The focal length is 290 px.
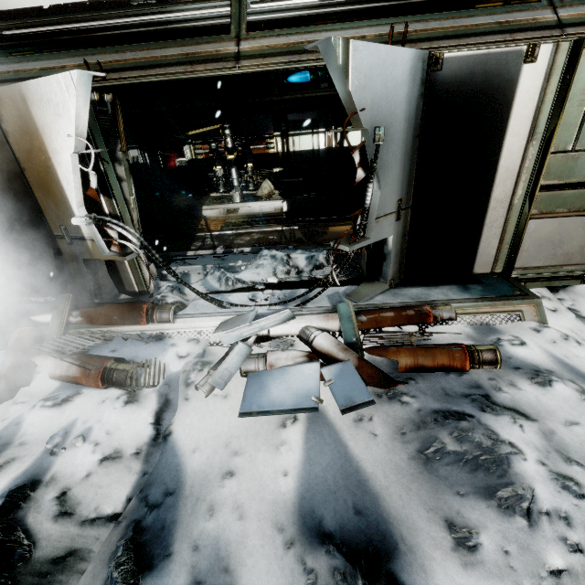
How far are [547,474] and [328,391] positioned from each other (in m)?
1.76

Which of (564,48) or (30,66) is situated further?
(30,66)

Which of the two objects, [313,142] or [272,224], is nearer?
[272,224]

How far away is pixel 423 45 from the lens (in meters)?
3.28

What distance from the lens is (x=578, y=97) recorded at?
319 cm

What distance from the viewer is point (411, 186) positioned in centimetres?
368

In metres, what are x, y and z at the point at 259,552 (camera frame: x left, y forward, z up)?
(0.22, 1.96, -1.74)

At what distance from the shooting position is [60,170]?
3.28m

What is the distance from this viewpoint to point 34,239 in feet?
14.2

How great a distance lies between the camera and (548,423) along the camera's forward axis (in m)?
2.24

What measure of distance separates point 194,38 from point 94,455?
462 cm

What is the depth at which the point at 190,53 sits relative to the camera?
11.4 feet

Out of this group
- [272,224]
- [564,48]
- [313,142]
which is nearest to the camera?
[564,48]

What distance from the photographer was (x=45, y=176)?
11.2ft

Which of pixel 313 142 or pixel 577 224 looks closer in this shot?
pixel 577 224

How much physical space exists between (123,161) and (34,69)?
1.37 meters

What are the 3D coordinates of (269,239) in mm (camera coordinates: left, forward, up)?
(635, 7969, 1457)

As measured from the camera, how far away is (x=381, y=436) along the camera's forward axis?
2.53 meters

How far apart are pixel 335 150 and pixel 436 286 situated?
343 inches

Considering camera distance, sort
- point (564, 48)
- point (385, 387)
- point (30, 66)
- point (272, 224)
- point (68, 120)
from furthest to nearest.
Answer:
point (272, 224) > point (30, 66) > point (564, 48) > point (68, 120) > point (385, 387)

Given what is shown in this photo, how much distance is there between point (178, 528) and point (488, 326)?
384cm

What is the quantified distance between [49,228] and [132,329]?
1701mm

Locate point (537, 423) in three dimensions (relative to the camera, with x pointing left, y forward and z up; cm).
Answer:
(-186, 221, -99)
